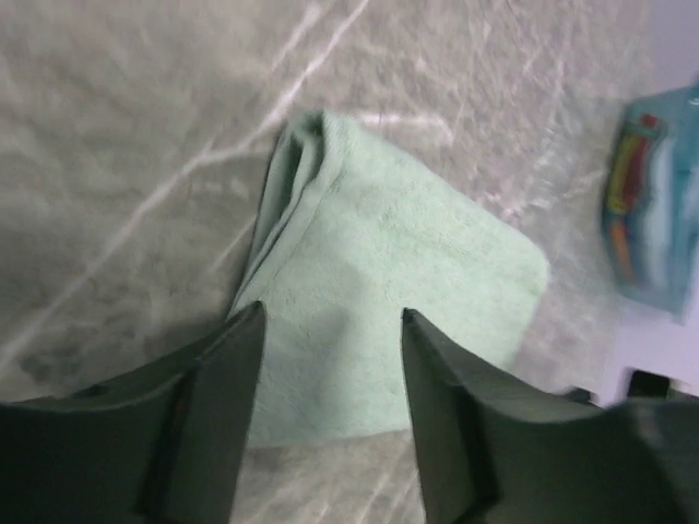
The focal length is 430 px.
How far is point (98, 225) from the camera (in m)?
0.12
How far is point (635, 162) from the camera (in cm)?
49.4
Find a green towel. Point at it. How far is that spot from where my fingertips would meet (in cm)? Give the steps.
Where the fingertips would meet: pixel (331, 315), depth ≈ 14.9 cm
Green towel: pixel (365, 237), depth ≈ 18.5 cm
Ahead = object depth − fingertip depth = 18.5 − 14.9 = 3.6 cm
Right of the fingertips ≈ 1.3 cm
Down from the fingertips ≈ -2.9 cm
Total distance = √(ahead² + right² + down²) = √(3.6² + 1.3² + (-2.9)²) = 4.8 cm
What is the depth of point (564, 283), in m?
0.45
